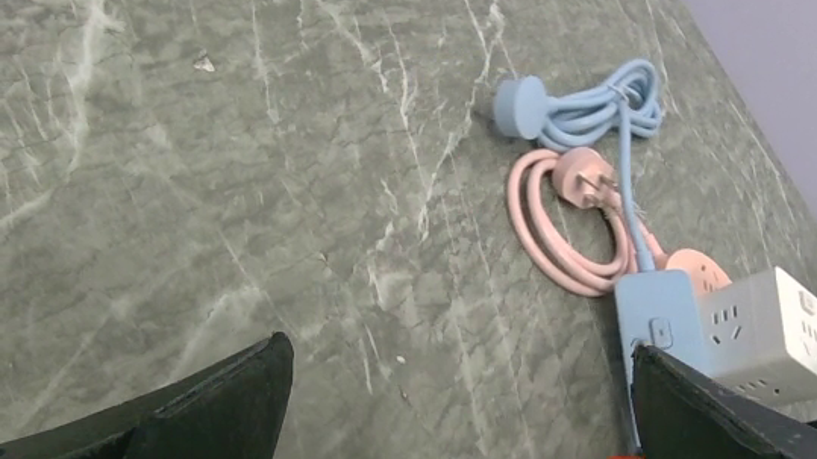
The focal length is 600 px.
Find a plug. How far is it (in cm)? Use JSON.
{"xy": [520, 106], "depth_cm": 35.1}
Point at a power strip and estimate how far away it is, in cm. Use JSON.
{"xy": [769, 340], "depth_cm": 28.7}
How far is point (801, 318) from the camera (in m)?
0.301
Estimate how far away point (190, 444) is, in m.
0.100
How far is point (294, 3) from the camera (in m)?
0.310
